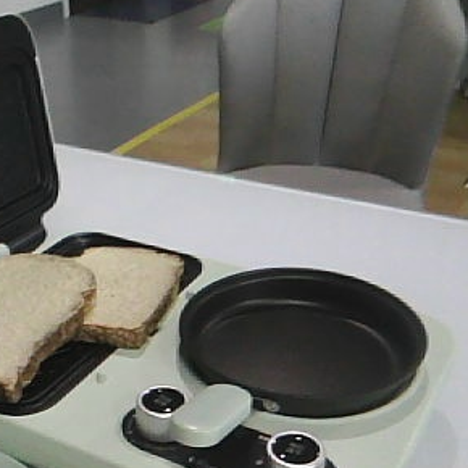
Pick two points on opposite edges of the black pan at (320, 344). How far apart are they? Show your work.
Physical size: about 15.9 cm
Edges: (180, 332), (425, 352)
Apparent size = sqrt((425 - 180)^2 + (352 - 332)^2) = 246 px
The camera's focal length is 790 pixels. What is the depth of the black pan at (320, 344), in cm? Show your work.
Depth = focal length * physical size / apparent size = 790 * 15.9 / 246 = 51.1 cm
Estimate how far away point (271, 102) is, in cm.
174.3
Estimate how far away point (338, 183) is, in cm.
171.9
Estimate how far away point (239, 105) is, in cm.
171.2
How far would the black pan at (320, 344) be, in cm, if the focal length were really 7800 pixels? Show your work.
Depth = focal length * physical size / apparent size = 7800 * 15.9 / 246 = 504.1 cm
